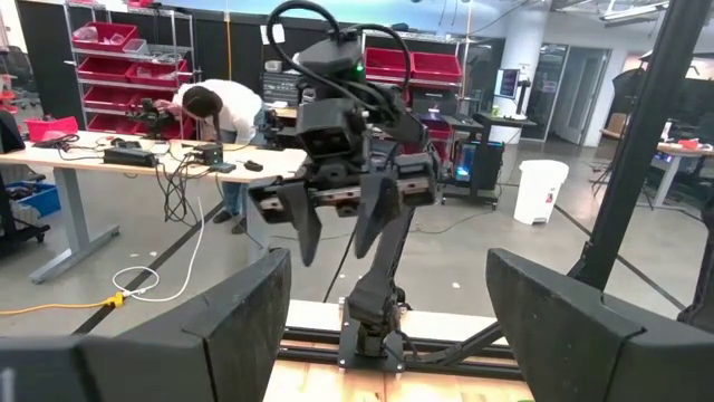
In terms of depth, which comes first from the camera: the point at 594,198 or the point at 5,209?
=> the point at 5,209
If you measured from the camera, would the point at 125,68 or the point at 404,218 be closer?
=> the point at 404,218
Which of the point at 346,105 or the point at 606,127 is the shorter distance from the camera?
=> the point at 346,105
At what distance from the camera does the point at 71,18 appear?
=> approx. 4.34m
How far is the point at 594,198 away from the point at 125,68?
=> approx. 6.01m
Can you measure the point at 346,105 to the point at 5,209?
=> approx. 3.07m
